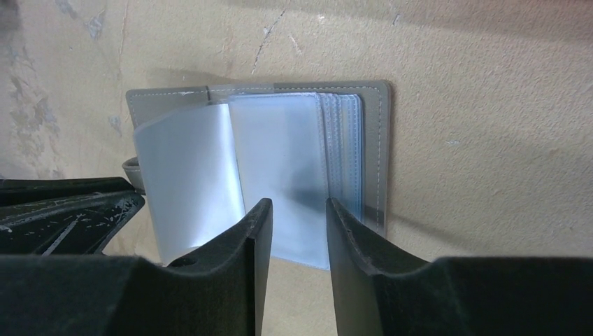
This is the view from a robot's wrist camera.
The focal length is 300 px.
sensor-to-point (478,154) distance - 123 millimeters
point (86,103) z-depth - 251 millimeters
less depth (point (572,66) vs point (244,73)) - Point (572,66)
